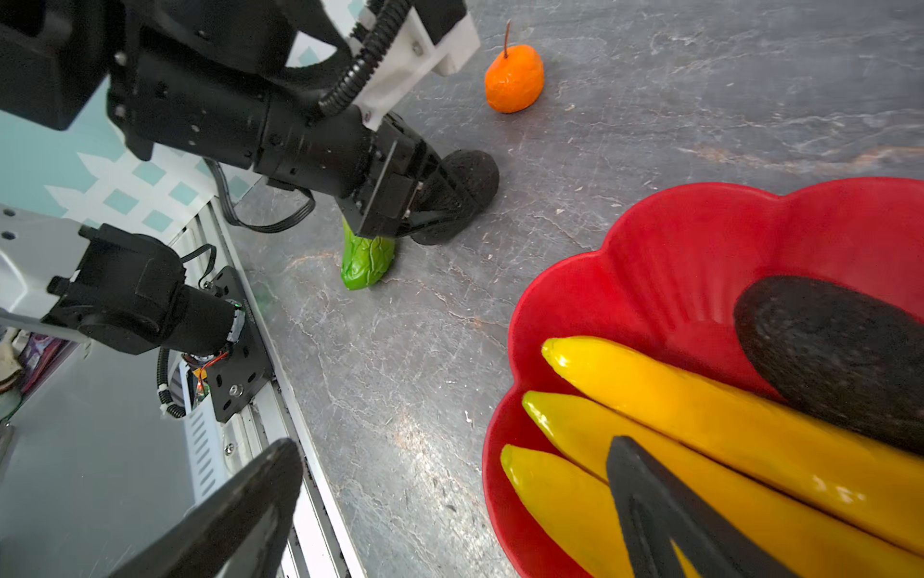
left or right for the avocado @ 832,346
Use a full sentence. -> Relative to my fingers, the avocado @ 832,346 is on my right.
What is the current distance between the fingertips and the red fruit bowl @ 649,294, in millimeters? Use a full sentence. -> From the fingertips, the distance to the red fruit bowl @ 649,294 comes to 167 mm.
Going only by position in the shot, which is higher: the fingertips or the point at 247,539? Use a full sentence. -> In the shot, the fingertips appear higher than the point at 247,539.
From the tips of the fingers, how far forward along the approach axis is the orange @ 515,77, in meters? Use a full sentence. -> The orange @ 515,77 lies ahead of the gripper tips, along the gripper axis, by 0.298 m.
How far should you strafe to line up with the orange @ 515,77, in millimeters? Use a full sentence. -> The left/right displacement of the orange @ 515,77 relative to the tool tip is 62 mm to the right.
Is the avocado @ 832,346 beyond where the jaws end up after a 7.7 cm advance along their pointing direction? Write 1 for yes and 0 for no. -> 0
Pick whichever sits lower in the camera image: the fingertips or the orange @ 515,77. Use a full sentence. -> The fingertips are lower in the camera image.
